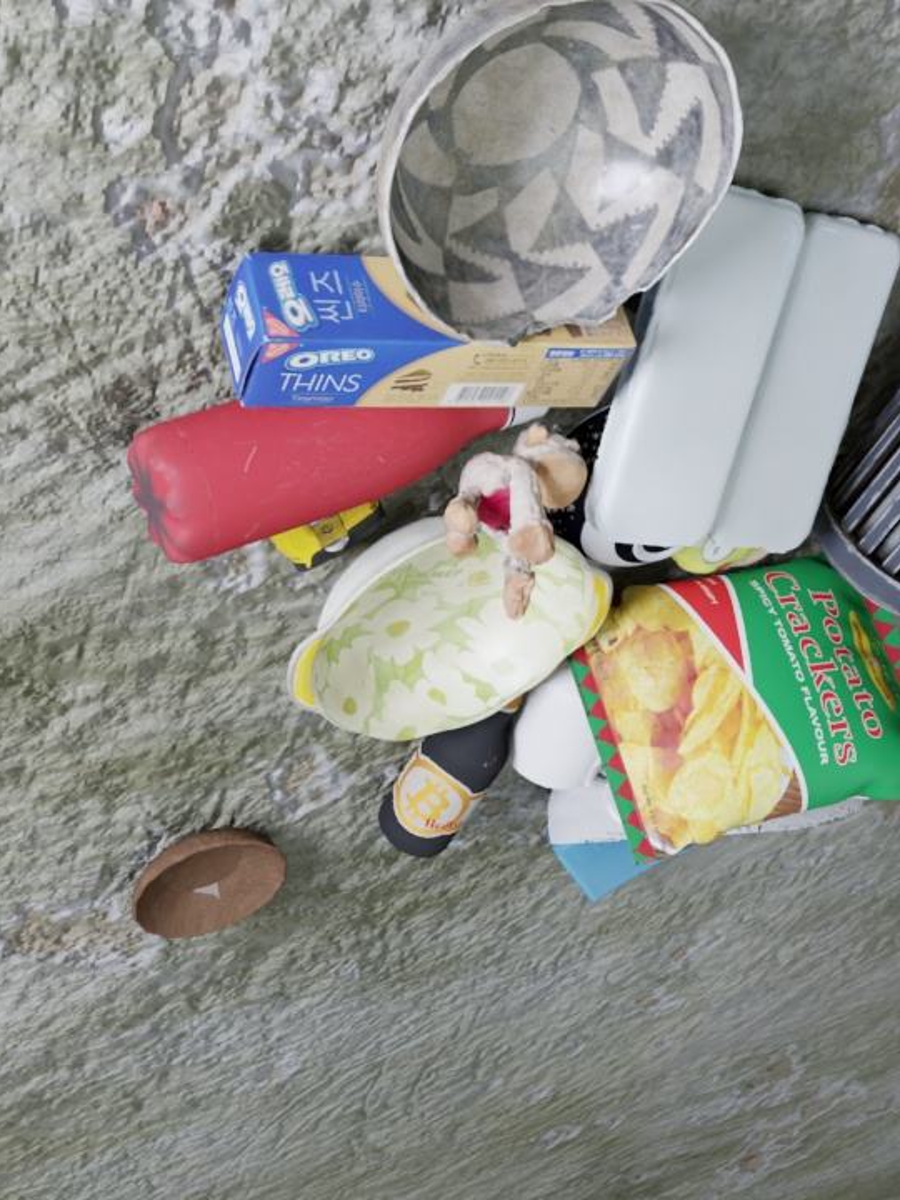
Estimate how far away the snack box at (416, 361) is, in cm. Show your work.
Opposite edges: (222, 333), (633, 335)
Physical size across the view ~ 21.1 cm
Size in pixels = sqrt((633 - 222)**2 + (335 - 333)**2) = 411 px
Focal length ~ 1530 px
Distance from the camera = focal length * physical size / size in pixels = 1530 * 21.1 / 411 = 78.5 cm
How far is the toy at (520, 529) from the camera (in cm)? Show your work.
Opposite edges: (579, 446), (504, 604)
Physical size across the view ~ 9.9 cm
Size in pixels = sqrt((579 - 504)**2 + (604 - 446)**2) = 175 px
Distance from the camera = focal length * physical size / size in pixels = 1530 * 9.9 / 175 = 86.6 cm
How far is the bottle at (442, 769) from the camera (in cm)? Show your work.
Opposite edges: (517, 699), (408, 855)
Physical size across the view ~ 13.6 cm
Size in pixels = sqrt((517 - 408)**2 + (855 - 699)**2) = 190 px
Distance from the camera = focal length * physical size / size in pixels = 1530 * 13.6 / 190 = 109.5 cm
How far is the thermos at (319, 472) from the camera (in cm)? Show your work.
Opposite edges: (150, 536), (513, 414)
Physical size across the view ~ 20.6 cm
Size in pixels = sqrt((513 - 150)**2 + (536 - 414)**2) = 383 px
Distance from the camera = focal length * physical size / size in pixels = 1530 * 20.6 / 383 = 82.3 cm
